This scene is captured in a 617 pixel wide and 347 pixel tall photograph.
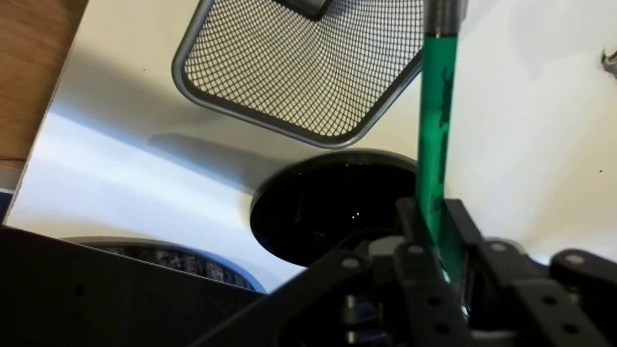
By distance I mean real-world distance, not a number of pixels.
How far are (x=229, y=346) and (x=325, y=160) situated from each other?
31.9cm

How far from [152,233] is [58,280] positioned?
205 millimetres

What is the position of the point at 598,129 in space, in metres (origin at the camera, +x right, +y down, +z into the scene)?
(0.274, -0.042, 0.416)

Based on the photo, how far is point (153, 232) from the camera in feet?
1.572

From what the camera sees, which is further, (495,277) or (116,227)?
(116,227)

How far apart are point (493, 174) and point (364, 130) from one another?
10.61 inches

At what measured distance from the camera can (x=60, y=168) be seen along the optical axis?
401 millimetres

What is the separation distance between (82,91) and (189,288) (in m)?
0.158

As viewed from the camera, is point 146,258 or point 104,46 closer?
point 104,46

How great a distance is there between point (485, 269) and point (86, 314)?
0.785 feet

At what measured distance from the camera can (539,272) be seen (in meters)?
0.112

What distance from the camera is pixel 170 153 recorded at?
15.59 inches

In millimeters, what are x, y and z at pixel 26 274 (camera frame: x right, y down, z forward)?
(-155, 56, 268)

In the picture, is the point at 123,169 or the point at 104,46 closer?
the point at 104,46

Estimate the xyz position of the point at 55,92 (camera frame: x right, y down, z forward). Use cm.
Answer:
(-17.7, -5.7, 34.2)

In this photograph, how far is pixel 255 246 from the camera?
517 mm

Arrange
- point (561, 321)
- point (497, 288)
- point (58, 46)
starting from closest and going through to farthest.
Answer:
point (561, 321)
point (497, 288)
point (58, 46)

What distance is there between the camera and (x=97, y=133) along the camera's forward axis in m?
0.374

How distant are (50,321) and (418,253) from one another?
0.224 meters

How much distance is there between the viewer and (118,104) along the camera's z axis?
0.354m

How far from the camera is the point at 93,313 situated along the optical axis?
0.276 m

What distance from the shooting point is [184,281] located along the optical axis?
0.334 m

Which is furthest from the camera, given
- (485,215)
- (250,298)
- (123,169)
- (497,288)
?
(485,215)
